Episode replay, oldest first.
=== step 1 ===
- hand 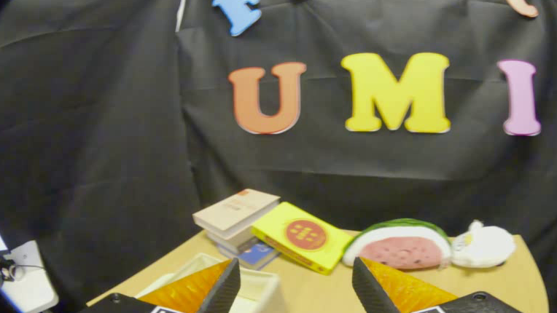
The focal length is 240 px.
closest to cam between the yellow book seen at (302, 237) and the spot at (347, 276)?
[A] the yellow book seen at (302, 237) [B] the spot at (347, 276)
B
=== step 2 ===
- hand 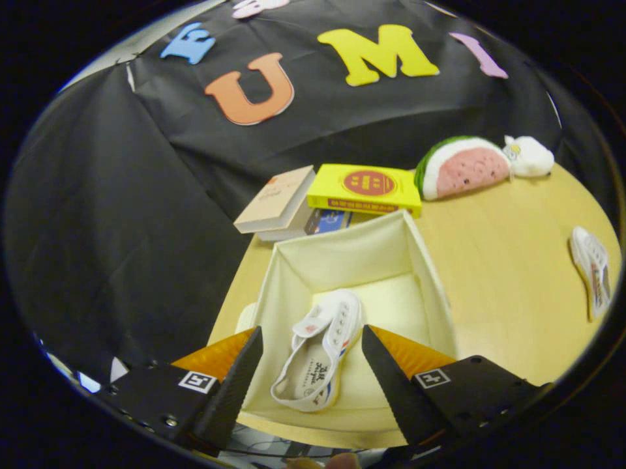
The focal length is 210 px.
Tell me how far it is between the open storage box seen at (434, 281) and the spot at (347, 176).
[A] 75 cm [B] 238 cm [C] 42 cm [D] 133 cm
C
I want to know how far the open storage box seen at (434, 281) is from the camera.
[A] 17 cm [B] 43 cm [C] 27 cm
A
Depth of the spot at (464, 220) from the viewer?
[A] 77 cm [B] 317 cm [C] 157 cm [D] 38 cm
D
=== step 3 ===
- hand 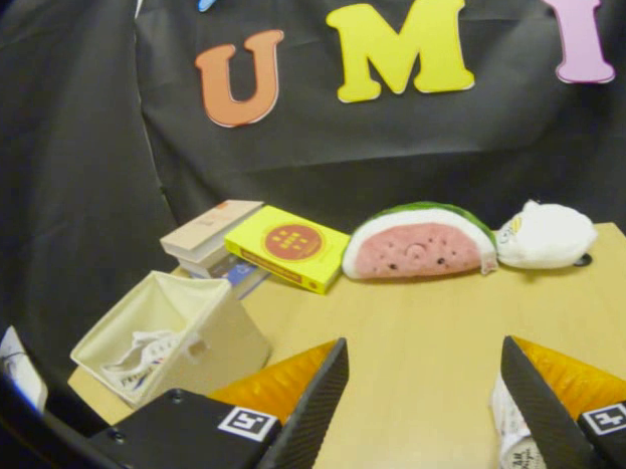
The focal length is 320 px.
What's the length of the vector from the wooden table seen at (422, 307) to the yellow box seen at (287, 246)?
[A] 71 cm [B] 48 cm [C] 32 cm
C
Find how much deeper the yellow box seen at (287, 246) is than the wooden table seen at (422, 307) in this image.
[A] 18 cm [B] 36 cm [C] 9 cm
A
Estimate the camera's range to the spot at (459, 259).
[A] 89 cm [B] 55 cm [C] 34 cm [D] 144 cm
B
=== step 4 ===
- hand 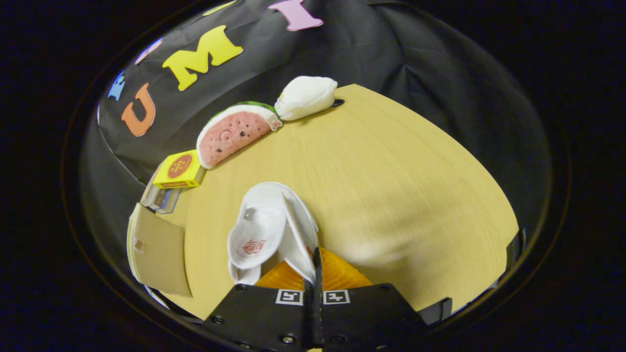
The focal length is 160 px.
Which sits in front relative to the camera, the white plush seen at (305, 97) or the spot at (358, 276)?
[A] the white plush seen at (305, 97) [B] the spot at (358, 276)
B
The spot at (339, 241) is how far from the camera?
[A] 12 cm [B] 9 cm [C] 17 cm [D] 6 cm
C
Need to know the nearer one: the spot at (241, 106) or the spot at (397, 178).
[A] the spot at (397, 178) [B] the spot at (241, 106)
A
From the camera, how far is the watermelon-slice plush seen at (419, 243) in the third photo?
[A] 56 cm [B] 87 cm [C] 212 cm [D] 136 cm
A
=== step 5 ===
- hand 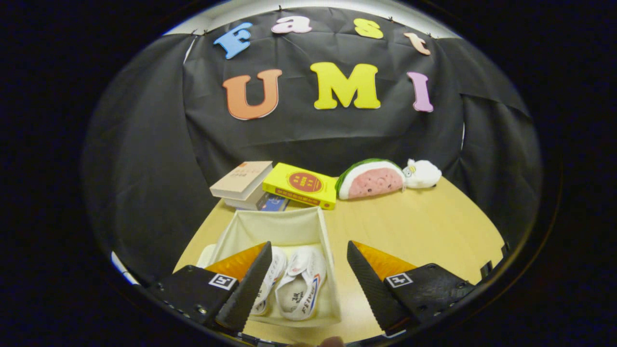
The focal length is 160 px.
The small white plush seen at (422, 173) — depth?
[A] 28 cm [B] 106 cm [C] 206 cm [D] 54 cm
D
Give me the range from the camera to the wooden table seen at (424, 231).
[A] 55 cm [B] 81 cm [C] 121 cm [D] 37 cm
D
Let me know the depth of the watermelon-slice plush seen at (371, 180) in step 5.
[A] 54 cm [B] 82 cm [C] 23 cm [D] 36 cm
A
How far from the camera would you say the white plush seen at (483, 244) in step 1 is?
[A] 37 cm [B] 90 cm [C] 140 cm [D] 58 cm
A
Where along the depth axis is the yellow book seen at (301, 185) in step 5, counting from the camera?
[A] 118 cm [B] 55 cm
B
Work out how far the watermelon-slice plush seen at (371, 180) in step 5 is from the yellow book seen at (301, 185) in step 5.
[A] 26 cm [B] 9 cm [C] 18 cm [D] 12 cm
A
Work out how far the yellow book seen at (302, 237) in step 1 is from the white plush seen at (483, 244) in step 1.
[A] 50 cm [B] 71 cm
A
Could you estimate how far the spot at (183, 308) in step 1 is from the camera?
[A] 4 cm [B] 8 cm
B
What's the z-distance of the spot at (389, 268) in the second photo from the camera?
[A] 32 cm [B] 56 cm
A
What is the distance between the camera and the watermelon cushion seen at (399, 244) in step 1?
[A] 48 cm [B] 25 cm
A
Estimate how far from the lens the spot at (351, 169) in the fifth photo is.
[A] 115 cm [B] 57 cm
B
